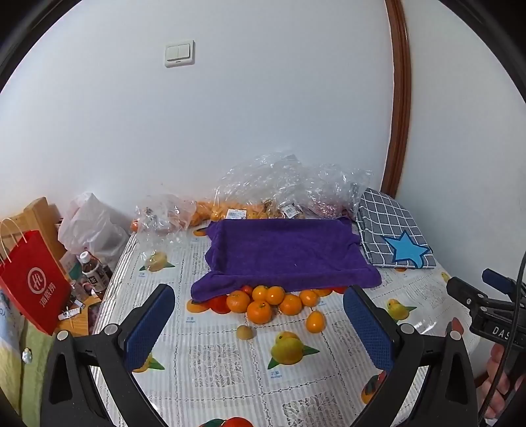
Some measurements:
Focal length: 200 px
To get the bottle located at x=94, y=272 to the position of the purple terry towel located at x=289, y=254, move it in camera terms 49.8 centimeters to the right, 5.2 centimeters up and 8.4 centimeters forward.
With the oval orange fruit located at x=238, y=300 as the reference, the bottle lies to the left in the picture.
